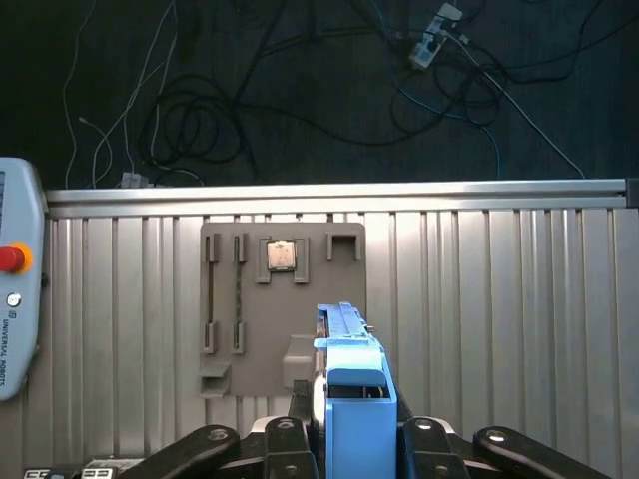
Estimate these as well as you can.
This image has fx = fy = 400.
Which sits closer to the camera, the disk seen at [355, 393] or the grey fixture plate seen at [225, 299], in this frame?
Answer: The closer one is the disk.
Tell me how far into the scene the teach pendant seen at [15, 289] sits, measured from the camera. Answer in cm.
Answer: Maybe 47.3 centimeters.
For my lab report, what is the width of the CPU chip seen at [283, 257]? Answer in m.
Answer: I'd say 0.033 meters.
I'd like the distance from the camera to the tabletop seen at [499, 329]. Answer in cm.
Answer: That's 49.6 centimeters.
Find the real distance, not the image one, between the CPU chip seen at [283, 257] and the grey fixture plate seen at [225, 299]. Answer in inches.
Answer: roughly 3.6 inches
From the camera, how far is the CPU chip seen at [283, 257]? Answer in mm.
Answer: It's 484 millimeters away.
